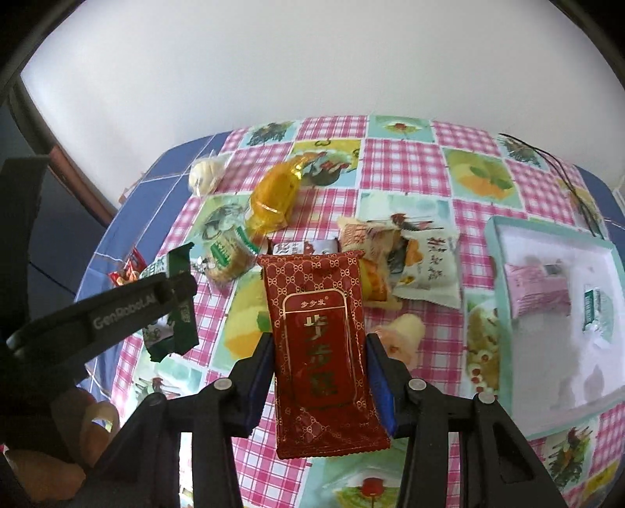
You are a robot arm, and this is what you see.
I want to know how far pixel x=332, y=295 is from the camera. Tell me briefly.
Around 0.115 m.
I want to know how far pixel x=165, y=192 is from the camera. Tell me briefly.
Around 0.404 m.
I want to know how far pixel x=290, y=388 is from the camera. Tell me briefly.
Around 0.101 m.
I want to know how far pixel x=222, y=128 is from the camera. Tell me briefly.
Around 0.465 m.
